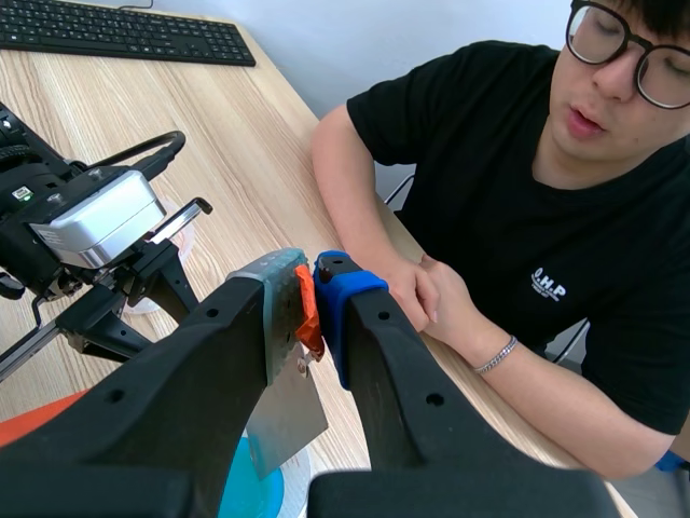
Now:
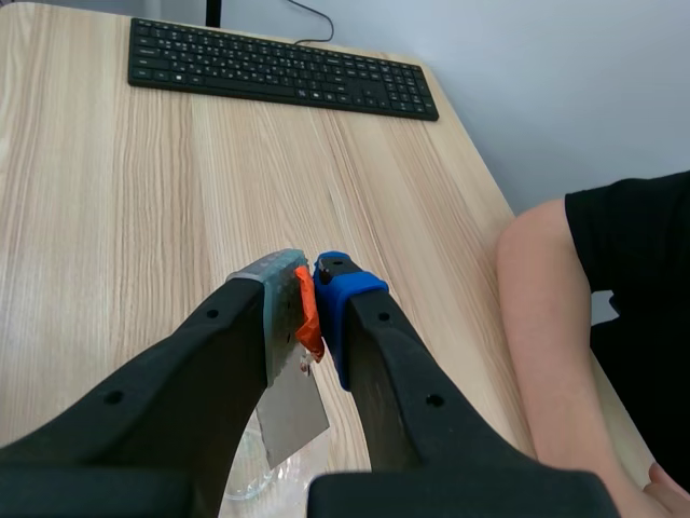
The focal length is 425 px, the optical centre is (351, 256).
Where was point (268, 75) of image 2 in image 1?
[100, 34]
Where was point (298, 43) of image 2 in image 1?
[121, 8]
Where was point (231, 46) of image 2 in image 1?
[58, 11]
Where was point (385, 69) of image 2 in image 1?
[204, 27]
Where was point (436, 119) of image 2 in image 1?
[253, 64]
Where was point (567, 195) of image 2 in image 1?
[348, 100]
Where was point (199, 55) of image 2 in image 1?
[29, 18]
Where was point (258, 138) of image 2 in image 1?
[103, 85]
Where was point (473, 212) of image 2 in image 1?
[291, 127]
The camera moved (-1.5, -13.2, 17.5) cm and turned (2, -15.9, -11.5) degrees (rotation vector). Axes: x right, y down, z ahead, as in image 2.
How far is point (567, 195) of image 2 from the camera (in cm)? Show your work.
Match in image 1: (348, 100)
Lens distortion: small
Without the rotation = (348, 100) rotated by (-2, 15.9, 11.5) degrees = (499, 124)
Disparity in y = 124 - 195 = -71 px
Pixels from centre = 124 - 256 = -132 px
Depth = (focal length × move down - pixels from centre × move ahead) / disparity = (425 × (-13.2) - (-132) × 17.5) / (-71) = (-5610 - (-2310)) / (-71) = -3300 / (-71) = 46.5 cm
